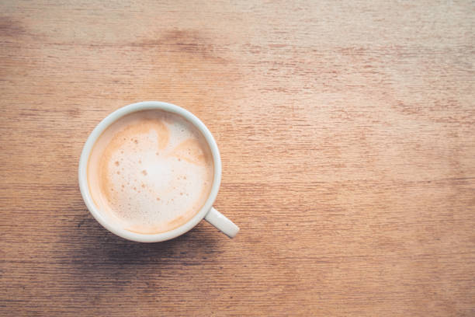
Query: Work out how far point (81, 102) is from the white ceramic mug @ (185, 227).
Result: 12.8 centimeters
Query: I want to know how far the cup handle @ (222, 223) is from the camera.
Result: 25.0 centimeters
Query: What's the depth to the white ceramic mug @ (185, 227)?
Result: 23.9 centimeters
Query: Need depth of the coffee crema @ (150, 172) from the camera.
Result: 25.4 centimeters
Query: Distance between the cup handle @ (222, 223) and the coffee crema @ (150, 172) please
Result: 5.8 centimeters
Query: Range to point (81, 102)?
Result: 28.8 centimeters
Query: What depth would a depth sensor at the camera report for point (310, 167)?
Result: 28.9 centimeters
